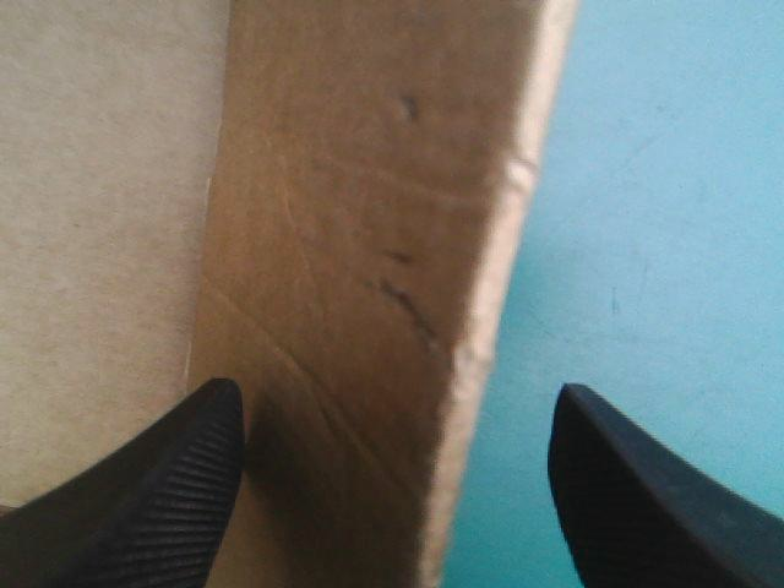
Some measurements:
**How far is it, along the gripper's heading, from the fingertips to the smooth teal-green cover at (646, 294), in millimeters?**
51 millimeters.

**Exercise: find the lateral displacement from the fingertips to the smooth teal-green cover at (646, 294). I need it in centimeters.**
Right: 6.9 centimeters.

